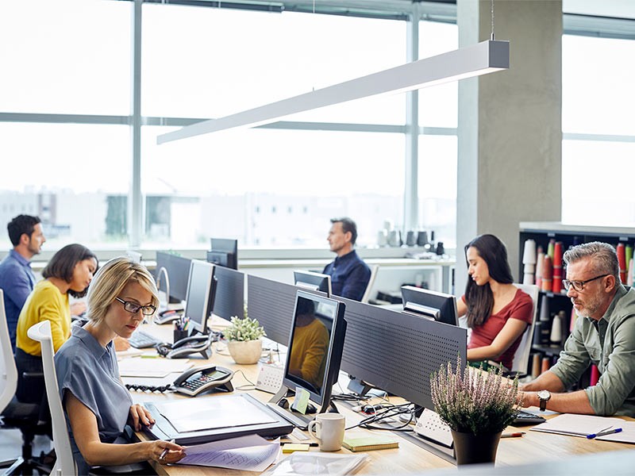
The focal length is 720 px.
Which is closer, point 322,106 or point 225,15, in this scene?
point 322,106

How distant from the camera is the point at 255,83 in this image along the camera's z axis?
23.0ft

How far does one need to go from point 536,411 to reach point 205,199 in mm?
4914

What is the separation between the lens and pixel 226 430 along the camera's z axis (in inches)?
82.8

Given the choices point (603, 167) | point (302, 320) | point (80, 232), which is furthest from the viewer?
point (603, 167)

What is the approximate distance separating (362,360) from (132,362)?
4.12 feet

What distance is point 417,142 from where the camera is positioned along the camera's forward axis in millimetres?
7480

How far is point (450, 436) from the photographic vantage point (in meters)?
2.14

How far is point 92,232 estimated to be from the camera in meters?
6.64

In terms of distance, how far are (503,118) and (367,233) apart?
2.59 metres

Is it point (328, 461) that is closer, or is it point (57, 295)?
point (328, 461)

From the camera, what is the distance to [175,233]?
686cm

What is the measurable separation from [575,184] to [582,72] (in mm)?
1184

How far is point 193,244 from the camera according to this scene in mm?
6918

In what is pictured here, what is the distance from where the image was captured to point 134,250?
6.60 metres

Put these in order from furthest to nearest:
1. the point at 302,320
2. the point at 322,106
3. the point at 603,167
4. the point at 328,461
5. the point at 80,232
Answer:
the point at 603,167 > the point at 80,232 > the point at 322,106 > the point at 302,320 > the point at 328,461

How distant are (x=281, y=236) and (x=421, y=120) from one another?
191 centimetres

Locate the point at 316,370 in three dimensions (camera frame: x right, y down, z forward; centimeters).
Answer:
(0, 43, 234)

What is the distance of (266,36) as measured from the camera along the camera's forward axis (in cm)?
700

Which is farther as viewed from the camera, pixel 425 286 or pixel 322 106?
pixel 425 286

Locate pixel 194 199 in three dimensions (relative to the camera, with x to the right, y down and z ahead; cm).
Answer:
(-118, -37, 692)

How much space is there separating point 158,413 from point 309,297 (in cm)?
62

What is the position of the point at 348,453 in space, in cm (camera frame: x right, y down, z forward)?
(9, 62, 206)
